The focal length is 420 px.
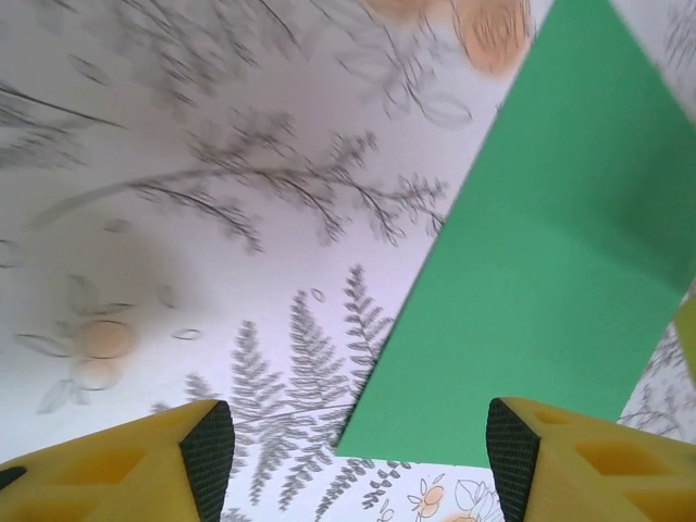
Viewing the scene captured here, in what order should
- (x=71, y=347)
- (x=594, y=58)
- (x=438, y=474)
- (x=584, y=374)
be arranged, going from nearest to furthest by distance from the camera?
(x=71, y=347) < (x=594, y=58) < (x=438, y=474) < (x=584, y=374)

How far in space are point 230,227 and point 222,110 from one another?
0.098 feet

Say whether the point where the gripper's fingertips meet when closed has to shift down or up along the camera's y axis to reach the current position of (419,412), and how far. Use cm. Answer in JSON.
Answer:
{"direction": "down", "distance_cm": 2.6}

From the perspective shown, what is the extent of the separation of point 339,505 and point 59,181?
0.481 feet

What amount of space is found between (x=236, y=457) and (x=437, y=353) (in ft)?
0.264

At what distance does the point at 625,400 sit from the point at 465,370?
144 mm

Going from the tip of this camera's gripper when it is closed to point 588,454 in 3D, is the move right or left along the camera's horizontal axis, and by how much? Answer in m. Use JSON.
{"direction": "right", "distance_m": 0.037}

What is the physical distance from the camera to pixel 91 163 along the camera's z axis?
0.095 metres

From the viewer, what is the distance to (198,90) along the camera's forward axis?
10.0 cm

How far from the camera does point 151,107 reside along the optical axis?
0.318 ft

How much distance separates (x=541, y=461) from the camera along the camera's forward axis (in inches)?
2.67

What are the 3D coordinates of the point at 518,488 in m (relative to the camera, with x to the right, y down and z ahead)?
(0.031, 0.042, 0.077)

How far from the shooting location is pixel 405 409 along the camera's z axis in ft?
0.541

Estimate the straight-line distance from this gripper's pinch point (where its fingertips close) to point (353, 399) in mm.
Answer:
60

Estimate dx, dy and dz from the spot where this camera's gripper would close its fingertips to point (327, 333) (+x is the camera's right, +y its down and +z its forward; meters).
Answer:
(-0.010, -0.011, 0.044)

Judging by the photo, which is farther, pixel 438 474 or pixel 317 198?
pixel 438 474

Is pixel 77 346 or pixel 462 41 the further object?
pixel 462 41

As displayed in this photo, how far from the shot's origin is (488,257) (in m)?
0.161

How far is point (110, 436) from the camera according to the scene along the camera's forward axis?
72 millimetres

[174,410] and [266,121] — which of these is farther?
[266,121]

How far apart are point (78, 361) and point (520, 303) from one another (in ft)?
0.517

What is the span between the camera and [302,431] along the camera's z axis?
0.145 meters

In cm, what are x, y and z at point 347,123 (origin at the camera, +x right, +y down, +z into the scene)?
(-0.1, -3.9, 12.0)

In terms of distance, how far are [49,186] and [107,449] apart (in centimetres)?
5.9

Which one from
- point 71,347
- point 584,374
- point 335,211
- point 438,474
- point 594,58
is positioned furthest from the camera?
point 584,374

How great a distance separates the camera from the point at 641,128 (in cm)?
18.1

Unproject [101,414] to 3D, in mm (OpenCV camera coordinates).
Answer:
(-67, 41, 112)
